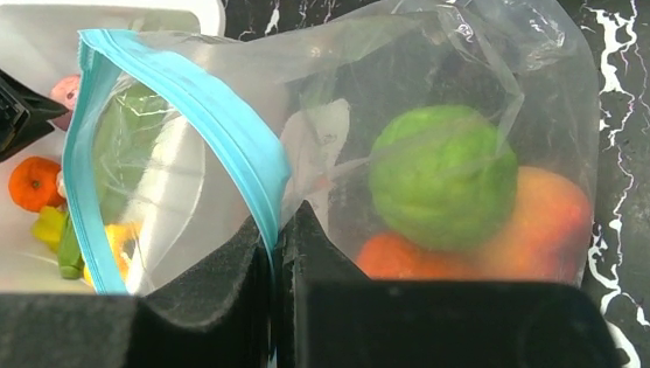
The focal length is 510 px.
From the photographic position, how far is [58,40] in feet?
2.011

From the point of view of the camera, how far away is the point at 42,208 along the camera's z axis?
2.016 ft

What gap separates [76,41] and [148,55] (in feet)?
1.832

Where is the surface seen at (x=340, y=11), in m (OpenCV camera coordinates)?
(0.015, -0.168, 0.484)

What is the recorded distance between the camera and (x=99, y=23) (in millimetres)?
501

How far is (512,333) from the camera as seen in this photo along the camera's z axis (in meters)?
0.033

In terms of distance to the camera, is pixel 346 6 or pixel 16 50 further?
pixel 16 50

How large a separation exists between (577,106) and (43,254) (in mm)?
589

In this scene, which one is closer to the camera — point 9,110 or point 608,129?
point 608,129

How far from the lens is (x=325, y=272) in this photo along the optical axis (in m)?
0.091

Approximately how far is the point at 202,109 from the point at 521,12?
13.24 inches

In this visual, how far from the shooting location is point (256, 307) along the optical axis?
9.6 cm

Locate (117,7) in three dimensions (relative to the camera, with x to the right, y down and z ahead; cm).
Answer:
(-18.6, -15.7, 43.5)

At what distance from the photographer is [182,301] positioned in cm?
7.6

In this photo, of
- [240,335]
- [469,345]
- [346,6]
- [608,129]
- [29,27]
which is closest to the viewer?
[469,345]

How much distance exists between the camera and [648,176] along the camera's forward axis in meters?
0.331

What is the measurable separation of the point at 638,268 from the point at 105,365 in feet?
1.196

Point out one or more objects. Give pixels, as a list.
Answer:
- green round fruit (442, 174)
- zipper (197, 116)
